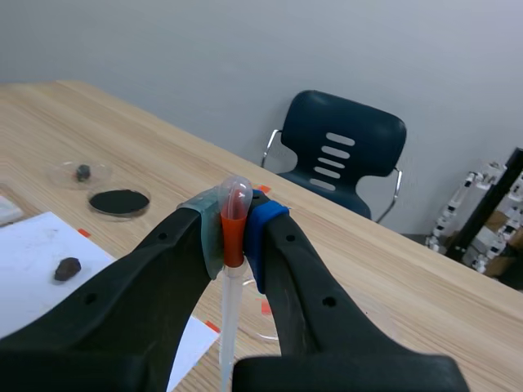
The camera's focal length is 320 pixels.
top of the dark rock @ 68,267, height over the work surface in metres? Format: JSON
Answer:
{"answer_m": 0.015}
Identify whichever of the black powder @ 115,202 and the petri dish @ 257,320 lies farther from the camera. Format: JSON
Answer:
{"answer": "black powder"}
